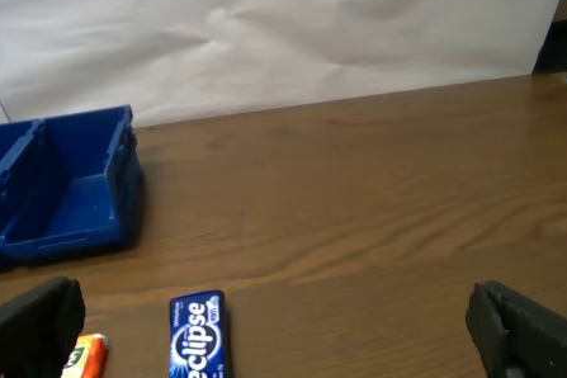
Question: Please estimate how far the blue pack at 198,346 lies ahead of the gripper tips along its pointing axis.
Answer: ~9.7 cm.

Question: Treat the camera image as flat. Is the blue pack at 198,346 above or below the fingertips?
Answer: Below.

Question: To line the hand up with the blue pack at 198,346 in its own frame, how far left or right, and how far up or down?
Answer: 5.3 cm to the left, then 15.6 cm down.

